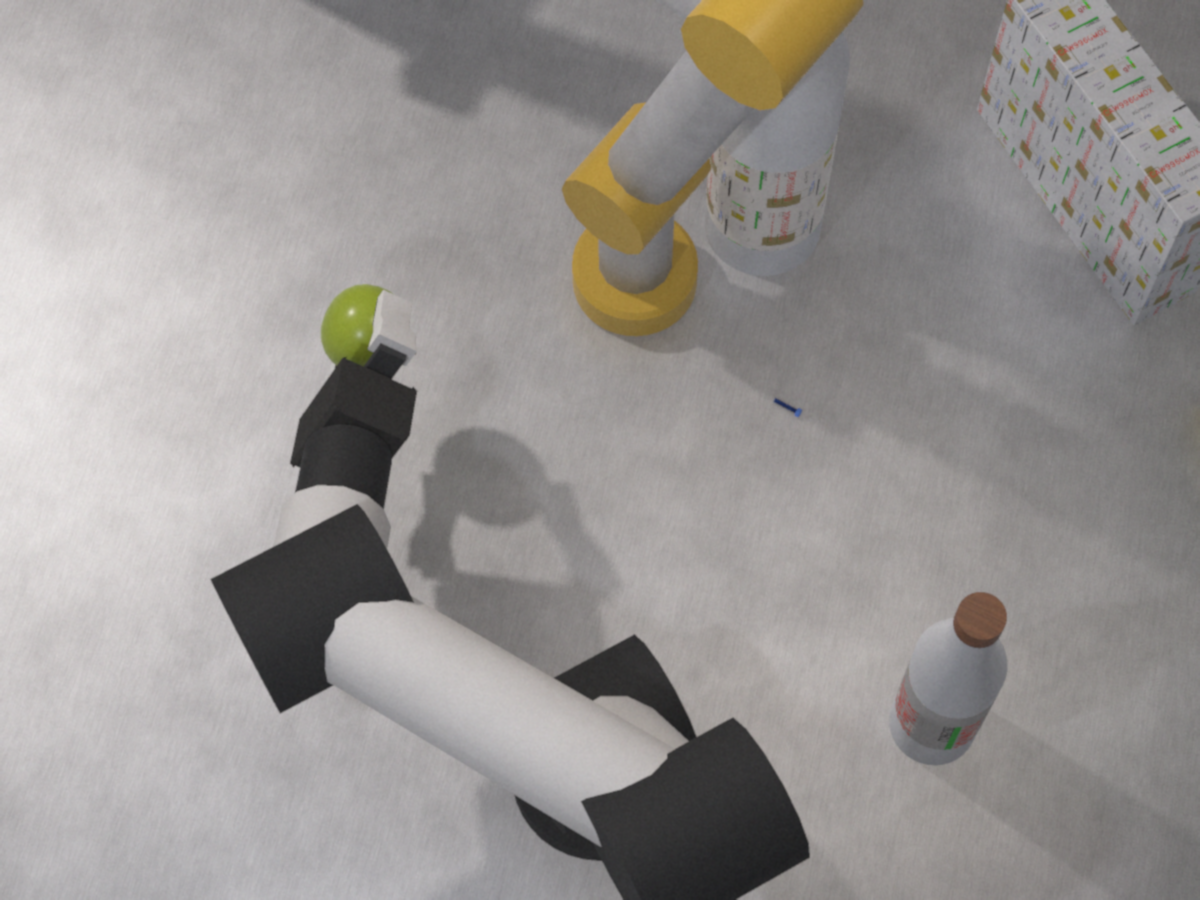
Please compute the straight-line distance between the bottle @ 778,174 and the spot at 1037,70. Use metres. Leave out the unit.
0.22
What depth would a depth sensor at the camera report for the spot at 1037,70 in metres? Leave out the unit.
1.65
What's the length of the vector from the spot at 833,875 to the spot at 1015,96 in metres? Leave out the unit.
0.59
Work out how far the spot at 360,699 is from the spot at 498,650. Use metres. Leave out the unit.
0.09
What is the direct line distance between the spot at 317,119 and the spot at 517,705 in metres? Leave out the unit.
0.63
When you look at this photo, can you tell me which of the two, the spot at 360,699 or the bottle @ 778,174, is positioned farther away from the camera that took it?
bottle @ 778,174
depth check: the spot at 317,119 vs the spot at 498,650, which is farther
spot at 317,119
